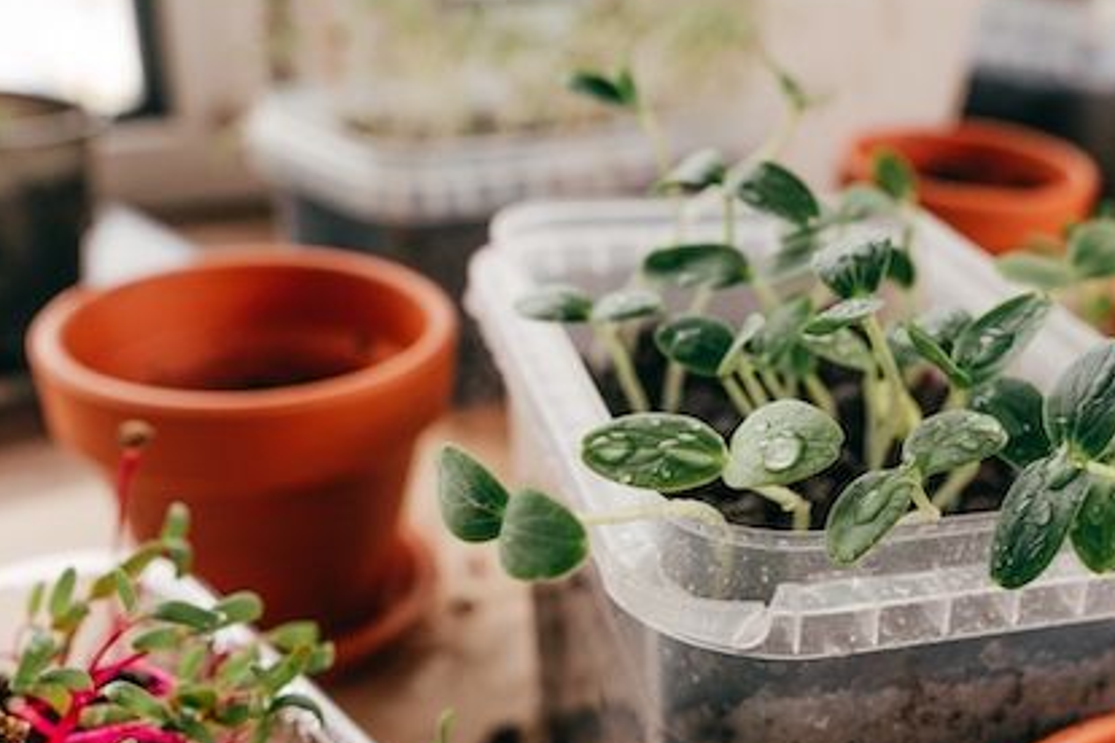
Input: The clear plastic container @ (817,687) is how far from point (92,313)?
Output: 249 millimeters
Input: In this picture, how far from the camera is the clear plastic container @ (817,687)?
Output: 327 millimeters
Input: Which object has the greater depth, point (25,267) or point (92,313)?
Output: point (25,267)
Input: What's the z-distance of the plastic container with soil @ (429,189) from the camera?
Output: 571 millimeters
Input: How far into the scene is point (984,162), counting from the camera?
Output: 657 millimeters
